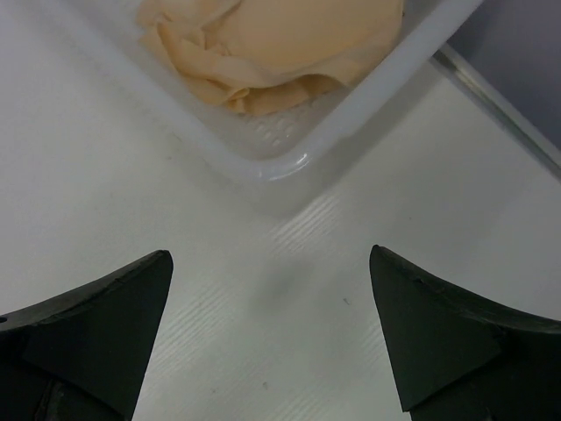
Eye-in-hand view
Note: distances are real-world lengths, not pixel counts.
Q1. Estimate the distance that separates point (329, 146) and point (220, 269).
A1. Approx. 147 mm

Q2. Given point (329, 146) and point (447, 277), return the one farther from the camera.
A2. Point (447, 277)

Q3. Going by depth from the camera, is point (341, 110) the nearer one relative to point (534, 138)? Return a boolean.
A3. True

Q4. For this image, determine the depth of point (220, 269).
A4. Approx. 281 mm

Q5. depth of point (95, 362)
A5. Approx. 90 mm

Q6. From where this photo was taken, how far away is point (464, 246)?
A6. Approx. 275 mm

